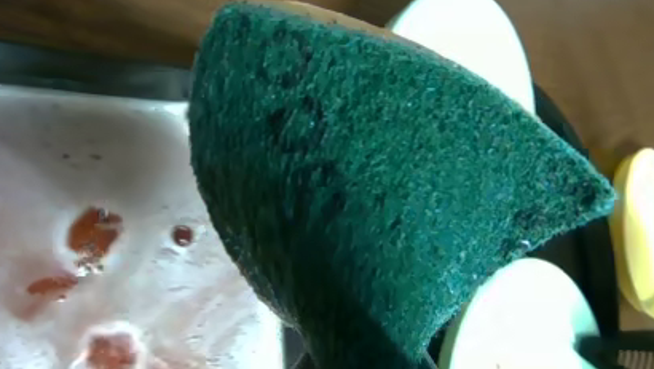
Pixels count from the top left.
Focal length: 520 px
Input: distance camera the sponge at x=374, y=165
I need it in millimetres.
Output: About 77 mm from the camera.
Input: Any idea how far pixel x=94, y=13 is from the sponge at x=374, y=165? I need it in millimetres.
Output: It comes to 188 mm.
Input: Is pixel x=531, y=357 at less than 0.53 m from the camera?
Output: yep
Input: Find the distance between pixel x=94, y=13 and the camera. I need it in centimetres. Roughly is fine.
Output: 22 cm, roughly.
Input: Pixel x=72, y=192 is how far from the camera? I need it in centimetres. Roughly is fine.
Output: 20 cm or so.
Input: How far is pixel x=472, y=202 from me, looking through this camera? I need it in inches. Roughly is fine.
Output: Pixel x=472, y=202 sits about 3 in away.
